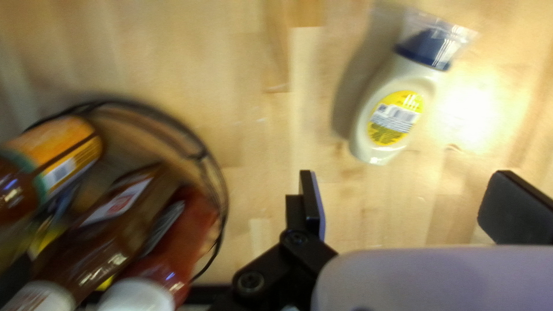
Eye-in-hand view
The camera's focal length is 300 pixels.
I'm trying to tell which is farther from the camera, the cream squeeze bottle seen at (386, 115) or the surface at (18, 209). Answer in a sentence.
The farther one is the cream squeeze bottle seen at (386, 115).

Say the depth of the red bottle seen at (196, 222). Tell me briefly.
It's roughly 30.0 cm from the lens.

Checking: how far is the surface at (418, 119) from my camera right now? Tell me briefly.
Estimated at 31.2 cm.

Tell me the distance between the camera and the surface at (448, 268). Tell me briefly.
Close to 7.4 cm.

